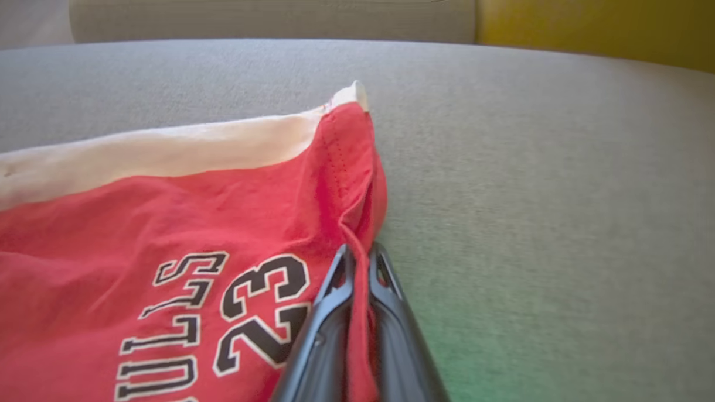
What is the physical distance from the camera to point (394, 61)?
0.242m

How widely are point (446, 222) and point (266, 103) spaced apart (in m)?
0.151

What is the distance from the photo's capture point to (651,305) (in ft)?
0.464

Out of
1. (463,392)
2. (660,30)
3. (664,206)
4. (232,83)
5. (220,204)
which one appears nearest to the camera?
(463,392)

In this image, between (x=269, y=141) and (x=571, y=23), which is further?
(x=571, y=23)

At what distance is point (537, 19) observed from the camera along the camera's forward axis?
1.067ft

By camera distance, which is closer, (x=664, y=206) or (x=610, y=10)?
(x=664, y=206)

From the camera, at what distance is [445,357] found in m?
0.129

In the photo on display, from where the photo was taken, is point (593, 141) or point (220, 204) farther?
point (593, 141)

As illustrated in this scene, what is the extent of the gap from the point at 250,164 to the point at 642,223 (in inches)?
8.94

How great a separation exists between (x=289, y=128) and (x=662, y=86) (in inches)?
12.66

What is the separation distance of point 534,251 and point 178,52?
0.321 meters

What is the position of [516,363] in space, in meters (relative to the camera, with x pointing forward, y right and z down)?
(0.128, 0.070, 0.072)

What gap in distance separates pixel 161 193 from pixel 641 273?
253 mm

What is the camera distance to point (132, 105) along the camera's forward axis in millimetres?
216

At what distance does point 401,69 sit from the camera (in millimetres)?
236

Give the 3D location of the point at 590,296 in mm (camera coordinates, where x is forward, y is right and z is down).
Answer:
(143, 116, 48)

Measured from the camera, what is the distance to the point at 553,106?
0.217m

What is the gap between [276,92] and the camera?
8.68 inches

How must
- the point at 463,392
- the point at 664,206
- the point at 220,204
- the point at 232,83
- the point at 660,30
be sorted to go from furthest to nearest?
1. the point at 660,30
2. the point at 232,83
3. the point at 664,206
4. the point at 220,204
5. the point at 463,392

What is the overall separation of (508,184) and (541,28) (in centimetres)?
27.2

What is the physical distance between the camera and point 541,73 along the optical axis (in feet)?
0.784

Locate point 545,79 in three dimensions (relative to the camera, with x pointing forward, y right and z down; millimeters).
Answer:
(235, 153, -99)
